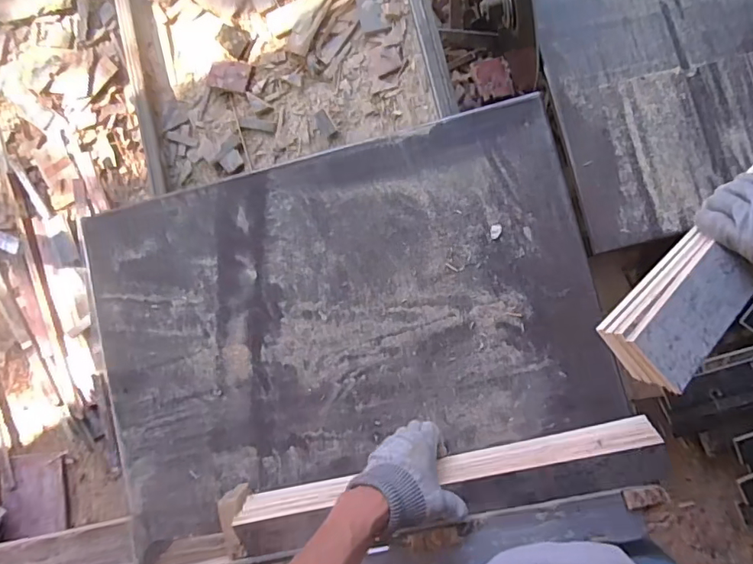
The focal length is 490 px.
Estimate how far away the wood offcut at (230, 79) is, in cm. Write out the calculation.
Opposite edges: (207, 77), (251, 77)
Physical size: about 7.4 cm
Size in the image = 251 - 207 = 44 px
Depth = focal length * physical size / size in the image = 490 * 7.4 / 44 = 82.4 cm
